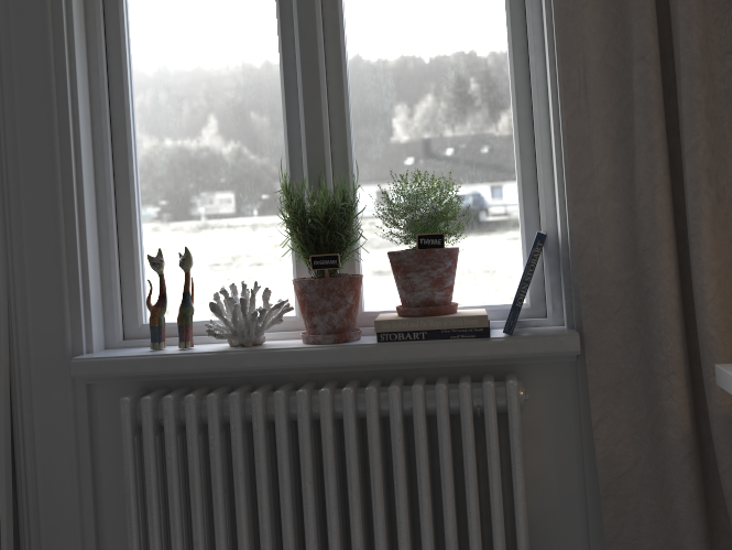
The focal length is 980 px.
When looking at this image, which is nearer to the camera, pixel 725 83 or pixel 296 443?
pixel 725 83

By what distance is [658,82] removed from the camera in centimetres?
190

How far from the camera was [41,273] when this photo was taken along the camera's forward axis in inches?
85.8

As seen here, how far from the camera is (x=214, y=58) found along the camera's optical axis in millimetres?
2257

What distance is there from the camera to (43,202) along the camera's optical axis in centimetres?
217

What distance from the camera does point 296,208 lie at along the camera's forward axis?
2056mm

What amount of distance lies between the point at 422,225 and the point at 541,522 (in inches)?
26.5

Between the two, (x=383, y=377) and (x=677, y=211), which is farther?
(x=383, y=377)

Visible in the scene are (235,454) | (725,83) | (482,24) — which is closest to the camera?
(725,83)

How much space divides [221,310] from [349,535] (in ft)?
1.85

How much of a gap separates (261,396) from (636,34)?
1.04 m

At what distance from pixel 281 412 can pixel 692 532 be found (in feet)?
2.73

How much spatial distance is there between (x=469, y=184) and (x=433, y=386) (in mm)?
472

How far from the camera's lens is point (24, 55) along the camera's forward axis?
2162 mm

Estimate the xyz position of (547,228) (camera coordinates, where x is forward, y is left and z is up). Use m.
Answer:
(2.13, -0.40, 0.10)

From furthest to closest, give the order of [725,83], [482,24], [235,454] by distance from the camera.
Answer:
[482,24], [235,454], [725,83]

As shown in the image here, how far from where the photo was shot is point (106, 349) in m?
2.25

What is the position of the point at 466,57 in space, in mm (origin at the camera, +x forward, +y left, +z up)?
(2186, -226, 490)

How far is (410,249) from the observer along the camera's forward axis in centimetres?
208

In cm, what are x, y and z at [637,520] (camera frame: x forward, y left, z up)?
(200, -54, -49)

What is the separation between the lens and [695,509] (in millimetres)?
1909

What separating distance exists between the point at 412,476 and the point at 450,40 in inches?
38.1

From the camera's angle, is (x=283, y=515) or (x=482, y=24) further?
(x=482, y=24)
